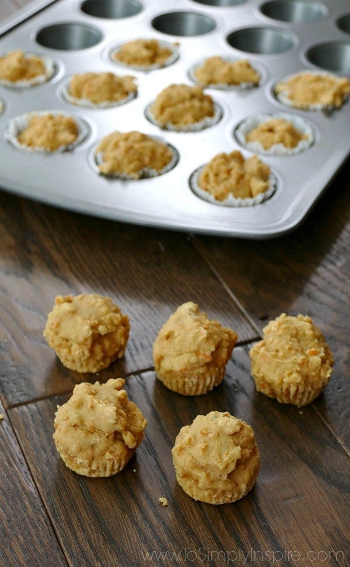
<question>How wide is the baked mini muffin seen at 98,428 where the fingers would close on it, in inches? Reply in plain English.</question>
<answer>From the image, the width of the baked mini muffin seen at 98,428 is estimated at 1.9in.</answer>
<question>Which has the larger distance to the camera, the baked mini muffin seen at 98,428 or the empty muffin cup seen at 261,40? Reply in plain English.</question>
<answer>Given the baked mini muffin seen at 98,428 and the empty muffin cup seen at 261,40, the farther one from the lens is the empty muffin cup.</answer>
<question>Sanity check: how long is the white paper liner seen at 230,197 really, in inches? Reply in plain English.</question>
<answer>Along its longest axis, the white paper liner seen at 230,197 measures 1.9in.</answer>
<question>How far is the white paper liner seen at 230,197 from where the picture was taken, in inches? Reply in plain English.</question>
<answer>The depth of the white paper liner seen at 230,197 is 24.5in.</answer>
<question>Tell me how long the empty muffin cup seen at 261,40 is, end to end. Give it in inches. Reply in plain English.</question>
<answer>At its longest, the empty muffin cup seen at 261,40 measures roughly 2.0in.</answer>
